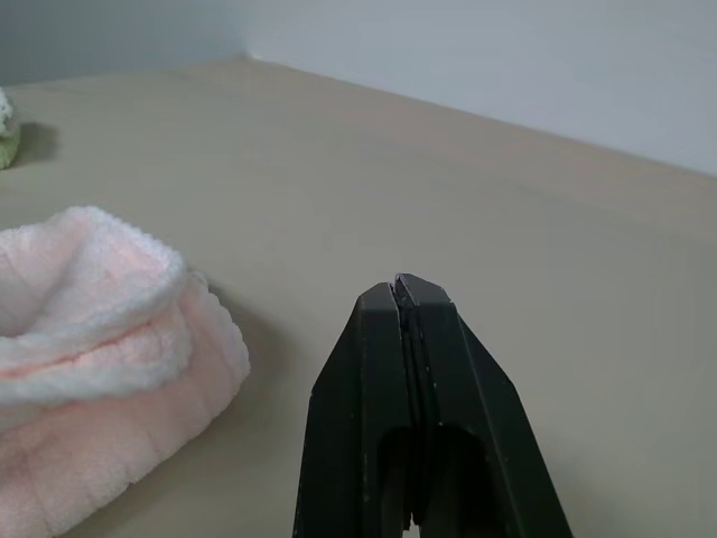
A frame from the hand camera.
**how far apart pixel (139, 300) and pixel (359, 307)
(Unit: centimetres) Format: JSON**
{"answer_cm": 8.6}

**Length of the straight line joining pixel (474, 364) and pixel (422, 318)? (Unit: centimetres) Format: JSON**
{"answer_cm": 1.1}

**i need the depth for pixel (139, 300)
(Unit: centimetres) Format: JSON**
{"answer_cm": 13.3}

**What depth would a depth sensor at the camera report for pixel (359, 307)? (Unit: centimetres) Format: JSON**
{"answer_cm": 7.8}

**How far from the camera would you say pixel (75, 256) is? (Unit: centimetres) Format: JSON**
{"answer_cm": 19.3}

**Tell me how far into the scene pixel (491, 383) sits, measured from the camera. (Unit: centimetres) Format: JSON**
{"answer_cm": 6.5}

